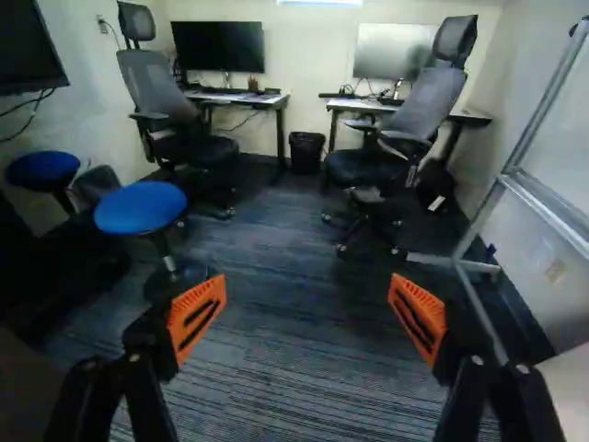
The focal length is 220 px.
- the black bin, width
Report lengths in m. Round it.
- About 0.3 metres.
